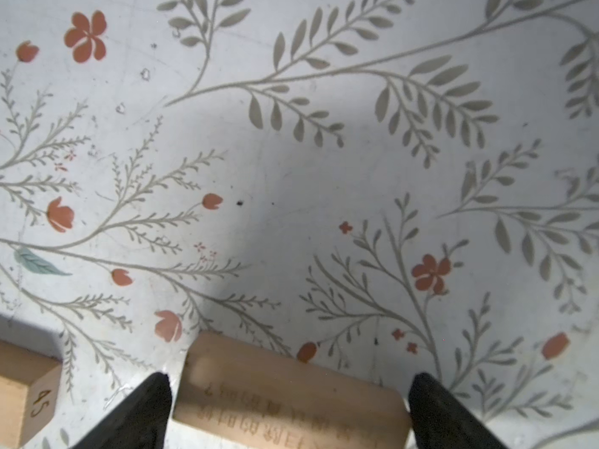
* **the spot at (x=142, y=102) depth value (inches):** 3.9
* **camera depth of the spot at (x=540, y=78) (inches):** 3.7
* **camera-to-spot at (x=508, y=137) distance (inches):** 3.7
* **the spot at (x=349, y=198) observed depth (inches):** 3.9
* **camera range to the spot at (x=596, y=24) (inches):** 3.6
